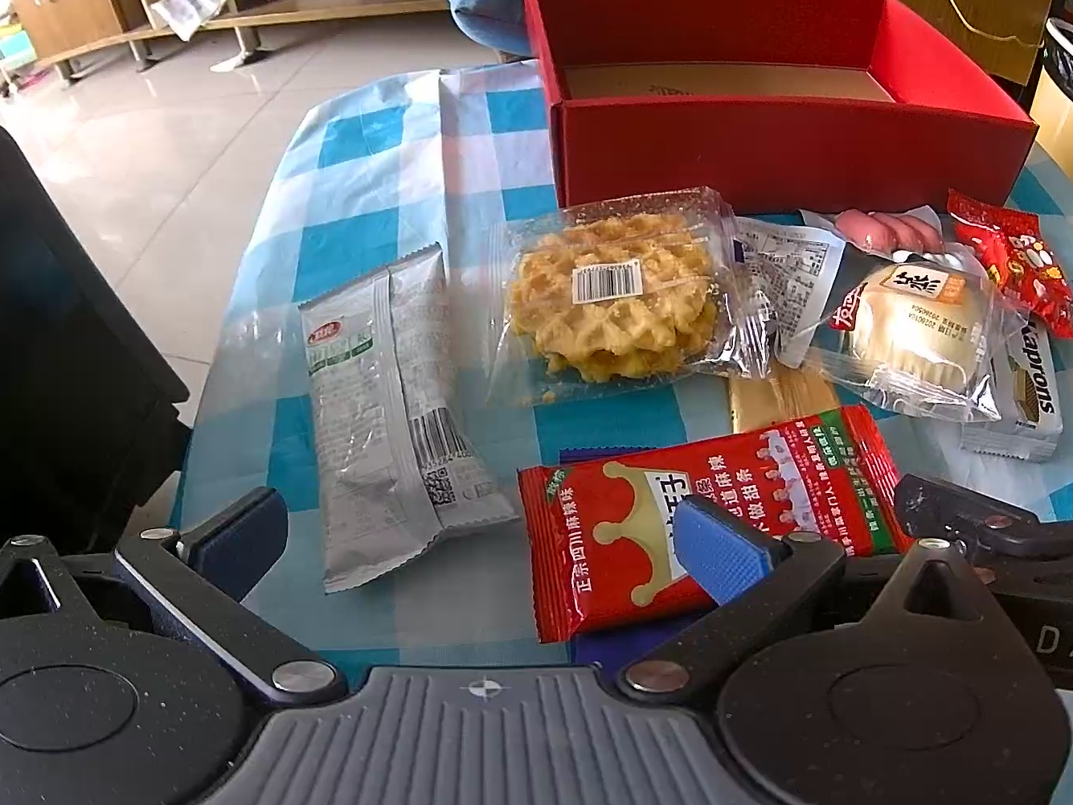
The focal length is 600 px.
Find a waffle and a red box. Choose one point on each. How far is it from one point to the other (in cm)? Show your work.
Waffle: at (648, 334), depth ≈ 21.0 cm
Red box: at (782, 102), depth ≈ 22.3 cm
Difference in the image plane ≈ 12.7 cm
Depth difference = 22.3 − 21.0 = 1.3 cm
Total distance = √(difference in the image plane² + depth difference²) = √(12.7² + 1.3²) = 12.8 cm
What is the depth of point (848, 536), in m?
0.166
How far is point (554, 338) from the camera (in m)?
0.224
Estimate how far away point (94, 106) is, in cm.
116.2
